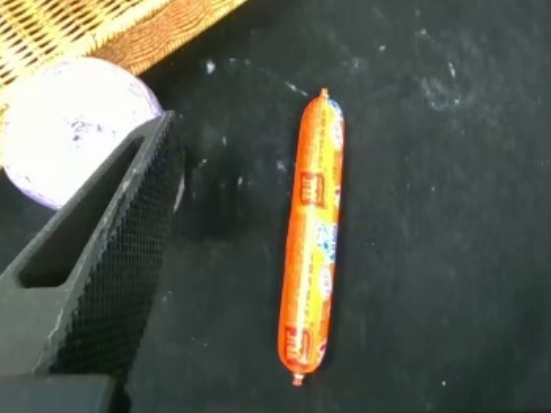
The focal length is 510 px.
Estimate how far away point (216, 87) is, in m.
0.339
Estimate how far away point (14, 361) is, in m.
0.066
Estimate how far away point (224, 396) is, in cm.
28.8
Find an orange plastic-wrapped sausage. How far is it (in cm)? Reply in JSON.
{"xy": [304, 312], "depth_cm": 28.6}
